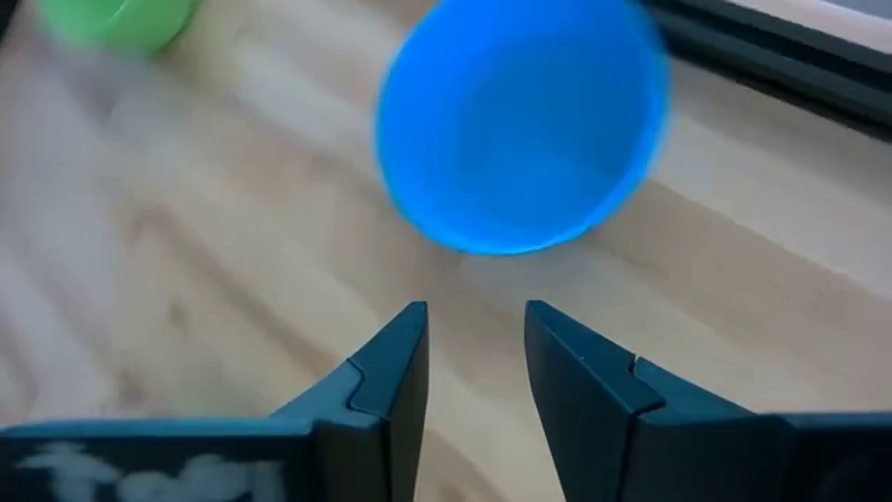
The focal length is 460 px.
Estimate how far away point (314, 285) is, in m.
0.27
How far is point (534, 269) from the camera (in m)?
0.22
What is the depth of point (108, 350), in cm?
33.5
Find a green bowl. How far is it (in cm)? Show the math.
Position in the image: (134, 27)
Opposite edges: (50, 27), (183, 27)
Apparent size = 183 - 50 = 133 px
Actual size: about 9.1 cm
Distance = focal length * actual size / apparent size = 460 * 9.1 / 133 = 31.5 cm
